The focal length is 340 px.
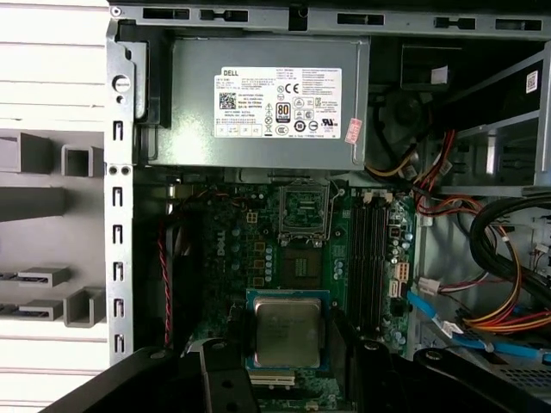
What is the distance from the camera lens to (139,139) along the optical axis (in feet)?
0.67

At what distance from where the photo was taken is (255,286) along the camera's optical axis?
0.36 meters

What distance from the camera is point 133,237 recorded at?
0.653 feet

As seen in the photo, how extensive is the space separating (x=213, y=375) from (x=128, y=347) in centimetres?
13.8

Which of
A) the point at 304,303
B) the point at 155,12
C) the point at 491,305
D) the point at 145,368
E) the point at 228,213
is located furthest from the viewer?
the point at 491,305

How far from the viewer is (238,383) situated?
87mm

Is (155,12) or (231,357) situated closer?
(231,357)

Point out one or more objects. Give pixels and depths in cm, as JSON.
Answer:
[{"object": "power supply", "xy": [258, 103], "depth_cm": 20.8}, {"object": "cpu", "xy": [286, 331], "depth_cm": 15.4}, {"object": "socket", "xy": [306, 211], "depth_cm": 35.4}]

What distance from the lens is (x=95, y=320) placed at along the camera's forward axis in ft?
1.12

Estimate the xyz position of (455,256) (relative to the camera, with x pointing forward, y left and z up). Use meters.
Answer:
(0.375, -0.202, -0.049)

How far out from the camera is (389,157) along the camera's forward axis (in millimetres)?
360

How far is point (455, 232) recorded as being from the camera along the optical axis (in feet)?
1.22

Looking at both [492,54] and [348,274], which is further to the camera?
[348,274]

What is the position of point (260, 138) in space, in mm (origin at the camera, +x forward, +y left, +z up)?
(210, 8, 46)

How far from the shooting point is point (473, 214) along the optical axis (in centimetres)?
33.6

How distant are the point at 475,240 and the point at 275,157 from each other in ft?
0.74

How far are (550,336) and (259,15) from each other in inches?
15.91

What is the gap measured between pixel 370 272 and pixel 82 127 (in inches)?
13.56
